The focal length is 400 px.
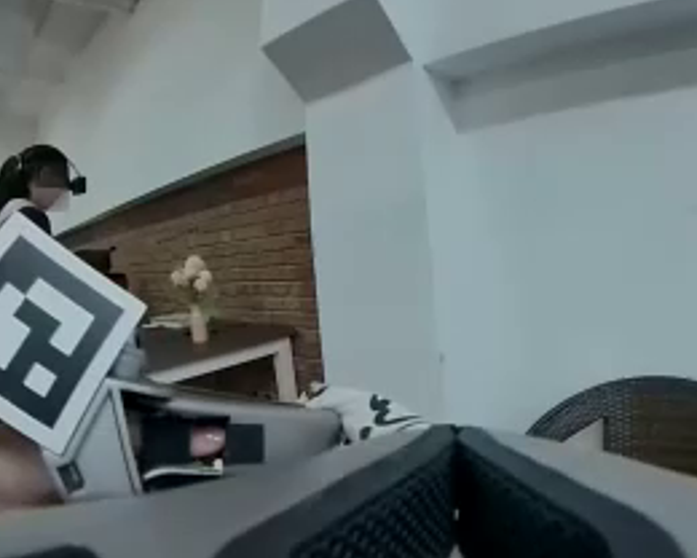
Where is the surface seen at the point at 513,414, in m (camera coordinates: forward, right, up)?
(1.016, 0.429, -0.378)

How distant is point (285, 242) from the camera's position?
160.1cm

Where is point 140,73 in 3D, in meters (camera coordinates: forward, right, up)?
(2.231, -1.300, 1.174)

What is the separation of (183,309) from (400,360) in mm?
1586

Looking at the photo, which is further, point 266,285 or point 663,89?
point 266,285

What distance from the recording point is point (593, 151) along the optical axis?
0.80 metres

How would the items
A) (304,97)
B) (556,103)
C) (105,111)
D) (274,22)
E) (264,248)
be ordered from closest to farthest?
(556,103), (274,22), (304,97), (264,248), (105,111)

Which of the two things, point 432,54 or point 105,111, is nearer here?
point 432,54

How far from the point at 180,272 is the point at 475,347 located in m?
0.99

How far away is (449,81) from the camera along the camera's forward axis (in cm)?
101.6

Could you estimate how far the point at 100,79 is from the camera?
281.9cm

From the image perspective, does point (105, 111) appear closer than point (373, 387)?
No

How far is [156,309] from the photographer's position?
248.4 centimetres

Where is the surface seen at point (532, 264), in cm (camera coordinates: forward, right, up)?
(93.9, 45.5, 3.1)

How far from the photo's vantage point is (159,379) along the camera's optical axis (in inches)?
47.59

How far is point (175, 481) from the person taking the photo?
165mm

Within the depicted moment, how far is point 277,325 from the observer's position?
166.0 centimetres

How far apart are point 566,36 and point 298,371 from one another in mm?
1444

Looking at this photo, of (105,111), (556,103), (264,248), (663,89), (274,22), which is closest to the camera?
(663,89)

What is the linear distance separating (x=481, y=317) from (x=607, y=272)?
0.36 m

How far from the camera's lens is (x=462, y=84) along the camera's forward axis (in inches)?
39.81

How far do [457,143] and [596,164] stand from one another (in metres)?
0.38

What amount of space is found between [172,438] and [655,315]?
95.2cm
